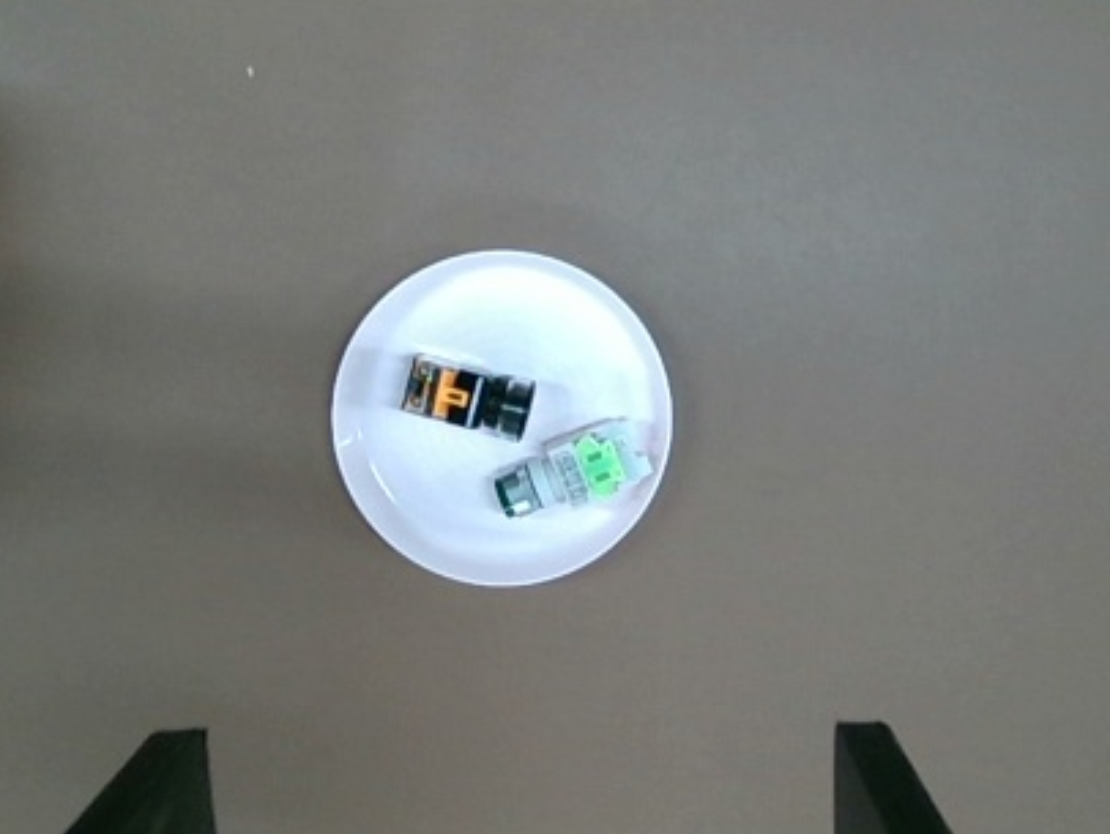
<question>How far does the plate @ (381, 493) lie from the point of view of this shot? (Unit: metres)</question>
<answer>It's about 0.582m away.</answer>
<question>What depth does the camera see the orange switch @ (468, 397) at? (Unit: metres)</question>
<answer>It's roughly 0.567m from the lens.</answer>
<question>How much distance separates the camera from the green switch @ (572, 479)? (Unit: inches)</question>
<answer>The depth is 22.4in.</answer>
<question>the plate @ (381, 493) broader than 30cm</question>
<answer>No</answer>
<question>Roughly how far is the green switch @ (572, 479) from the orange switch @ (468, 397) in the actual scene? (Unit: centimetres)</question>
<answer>~7.1cm</answer>
